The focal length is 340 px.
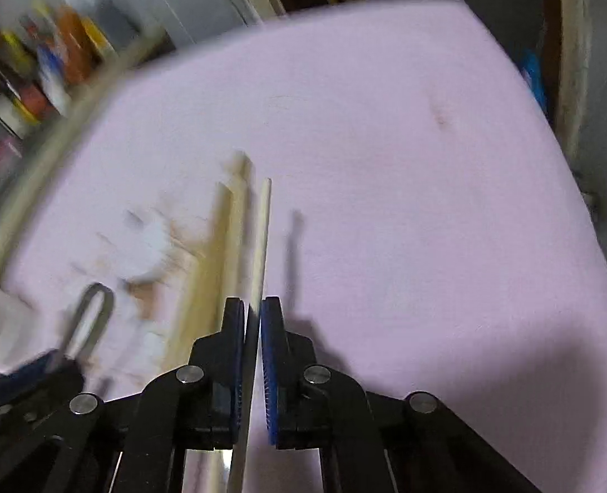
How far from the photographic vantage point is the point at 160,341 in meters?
0.16

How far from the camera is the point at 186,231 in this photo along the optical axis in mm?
199

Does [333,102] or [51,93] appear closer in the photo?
[333,102]

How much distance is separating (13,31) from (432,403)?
1125mm

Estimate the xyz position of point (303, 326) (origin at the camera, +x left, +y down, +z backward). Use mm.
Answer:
(-1, 34, -141)

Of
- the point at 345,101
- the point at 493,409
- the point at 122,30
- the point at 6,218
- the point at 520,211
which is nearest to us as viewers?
the point at 493,409

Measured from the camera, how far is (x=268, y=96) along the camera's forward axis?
24.2cm

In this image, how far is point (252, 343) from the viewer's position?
0.11 m

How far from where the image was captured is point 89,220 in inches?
9.88

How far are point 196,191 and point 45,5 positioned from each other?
0.82 m

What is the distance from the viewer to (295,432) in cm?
7.0

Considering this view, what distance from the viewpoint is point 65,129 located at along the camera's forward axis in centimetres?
45.4

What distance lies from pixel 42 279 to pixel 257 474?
0.840 feet

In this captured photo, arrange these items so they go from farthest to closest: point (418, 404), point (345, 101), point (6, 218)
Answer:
1. point (6, 218)
2. point (345, 101)
3. point (418, 404)

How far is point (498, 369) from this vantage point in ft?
0.34

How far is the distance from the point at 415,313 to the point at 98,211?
0.839 feet

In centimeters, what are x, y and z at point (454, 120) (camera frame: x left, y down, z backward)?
(-8.6, -6.6, -16.7)

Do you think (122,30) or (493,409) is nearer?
(493,409)

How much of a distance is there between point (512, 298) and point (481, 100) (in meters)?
0.12

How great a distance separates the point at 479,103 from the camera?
167 mm

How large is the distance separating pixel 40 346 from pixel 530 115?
35.9cm

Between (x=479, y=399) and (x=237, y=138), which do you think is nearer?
(x=479, y=399)

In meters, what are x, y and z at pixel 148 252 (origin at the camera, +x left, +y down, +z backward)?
(0.096, 0.005, -0.199)
